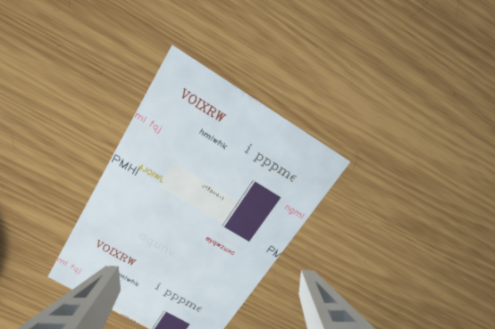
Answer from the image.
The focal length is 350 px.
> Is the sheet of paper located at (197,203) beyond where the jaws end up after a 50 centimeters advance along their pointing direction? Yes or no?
No.
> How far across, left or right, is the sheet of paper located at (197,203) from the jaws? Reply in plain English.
Seen from the wrist camera, the sheet of paper located at (197,203) is offset from the fingertips by 3.2 centimeters to the left.
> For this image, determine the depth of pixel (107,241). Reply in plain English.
Pixel (107,241) appears at a camera distance of 39.6 centimeters.
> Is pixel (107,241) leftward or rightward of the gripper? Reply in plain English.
From the hand's current position, pixel (107,241) is to the left.
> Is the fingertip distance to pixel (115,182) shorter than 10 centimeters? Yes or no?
No.
